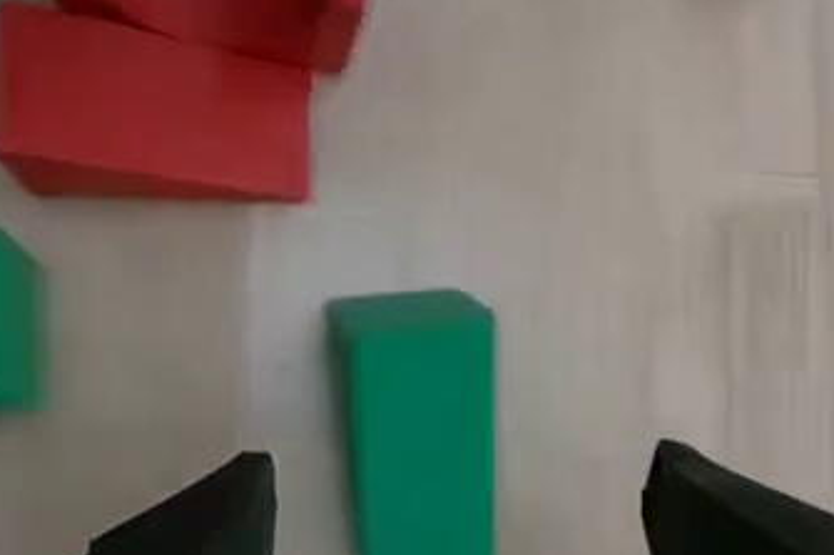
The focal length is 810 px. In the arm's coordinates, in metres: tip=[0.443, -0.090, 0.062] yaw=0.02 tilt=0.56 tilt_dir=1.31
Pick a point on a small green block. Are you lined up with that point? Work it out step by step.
Small green block: pixel (414, 446)
Going straight down, the gripper lands at: (398, 483)
Error right in the picture ~ 0.002 m
Error up in the picture ~ 0.007 m
Picture right, in the arm's axes = (cos(yaw), sin(yaw)) = (cos(0.02), sin(0.02)) = (1.000, 0.020)
Picture up, in the arm's axes = (-sin(yaw), cos(yaw)) = (-0.020, 1.000)
Move = error right * picture right + error up * picture up = 0.002 * (1.000, 0.020) + 0.007 * (-0.020, 1.000) = (0.002, 0.007) m
Goal = tip + move = (0.443, -0.090) + (0.002, 0.007) = (0.445, -0.083) m
Distance to move = sqrt(0.002**2 + 0.007**2) = 0.007 m
Lined up (within 0.02 m)? 0.007 < 0.02, so yes
